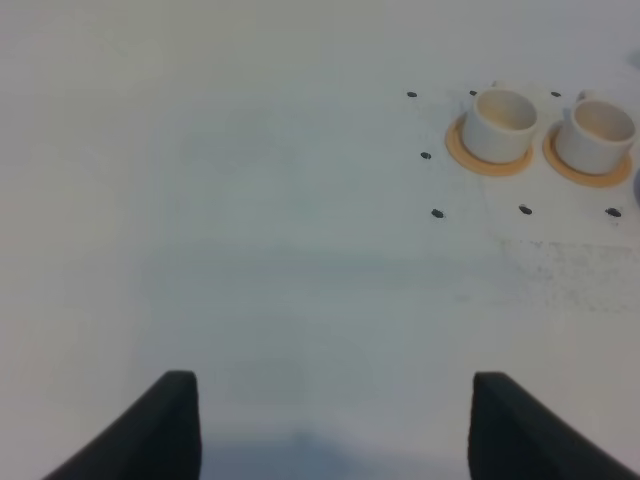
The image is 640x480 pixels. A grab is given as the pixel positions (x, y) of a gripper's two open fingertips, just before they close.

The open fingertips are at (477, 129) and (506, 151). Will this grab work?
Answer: No

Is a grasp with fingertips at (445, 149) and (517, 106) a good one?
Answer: Yes

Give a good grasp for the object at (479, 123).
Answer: [[449, 121], [543, 152]]

